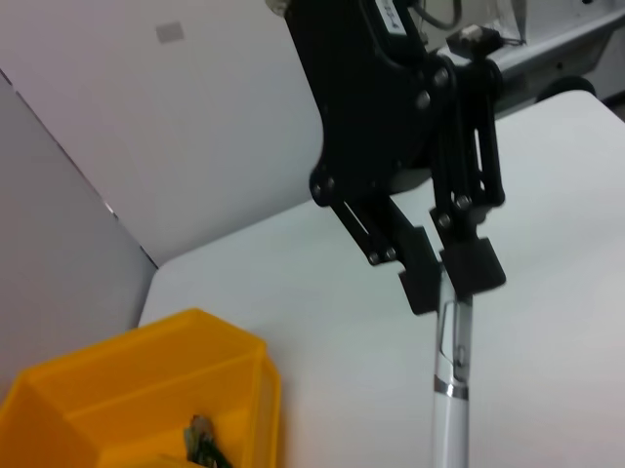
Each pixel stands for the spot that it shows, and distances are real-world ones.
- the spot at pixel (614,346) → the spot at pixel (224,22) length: 0.528 m
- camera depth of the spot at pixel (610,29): 1.897 m
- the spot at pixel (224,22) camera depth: 0.697 m
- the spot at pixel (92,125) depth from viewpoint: 0.750 m
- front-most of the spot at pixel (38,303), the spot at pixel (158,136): the spot at pixel (38,303)
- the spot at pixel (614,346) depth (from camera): 0.432 m
